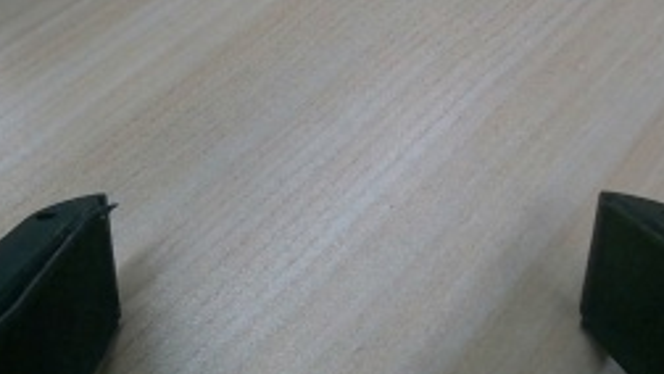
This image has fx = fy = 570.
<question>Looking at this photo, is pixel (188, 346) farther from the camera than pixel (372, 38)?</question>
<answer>no</answer>
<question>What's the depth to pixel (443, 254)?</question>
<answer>111 mm</answer>
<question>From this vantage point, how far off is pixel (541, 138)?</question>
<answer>125 mm</answer>
